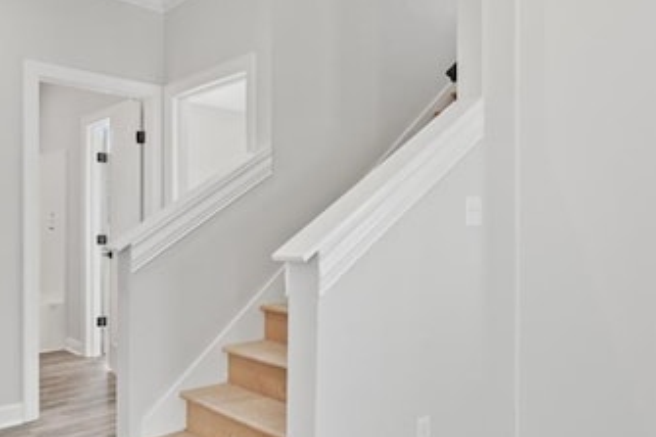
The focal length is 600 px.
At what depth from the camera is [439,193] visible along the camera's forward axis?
6.95ft

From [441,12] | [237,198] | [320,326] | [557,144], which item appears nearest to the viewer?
[320,326]

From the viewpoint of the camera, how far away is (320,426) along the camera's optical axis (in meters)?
1.69

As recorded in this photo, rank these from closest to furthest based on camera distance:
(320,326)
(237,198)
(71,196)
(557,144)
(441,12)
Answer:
(320,326) → (557,144) → (237,198) → (441,12) → (71,196)

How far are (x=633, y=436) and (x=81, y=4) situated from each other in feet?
12.1

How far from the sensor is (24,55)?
344cm

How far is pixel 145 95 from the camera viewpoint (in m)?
4.01

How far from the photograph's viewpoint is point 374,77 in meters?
3.51

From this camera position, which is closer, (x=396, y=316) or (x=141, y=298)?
(x=396, y=316)

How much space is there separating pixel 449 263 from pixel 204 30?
2413 mm

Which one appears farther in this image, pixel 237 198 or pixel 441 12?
pixel 441 12

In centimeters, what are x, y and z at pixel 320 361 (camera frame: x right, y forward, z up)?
(-2, 169, -41)

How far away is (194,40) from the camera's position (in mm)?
3827

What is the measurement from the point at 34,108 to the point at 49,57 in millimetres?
325

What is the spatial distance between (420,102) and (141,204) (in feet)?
6.69

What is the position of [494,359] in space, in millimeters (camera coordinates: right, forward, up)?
(675, 2387, -570)

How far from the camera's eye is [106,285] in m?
4.92

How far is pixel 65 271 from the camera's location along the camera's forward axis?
5226mm

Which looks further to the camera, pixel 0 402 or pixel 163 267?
pixel 0 402

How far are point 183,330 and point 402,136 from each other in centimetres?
174

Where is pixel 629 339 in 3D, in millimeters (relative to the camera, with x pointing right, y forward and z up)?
(1131, 2199, -455)

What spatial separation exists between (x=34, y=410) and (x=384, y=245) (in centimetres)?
259

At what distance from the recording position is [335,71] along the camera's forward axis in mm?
3289
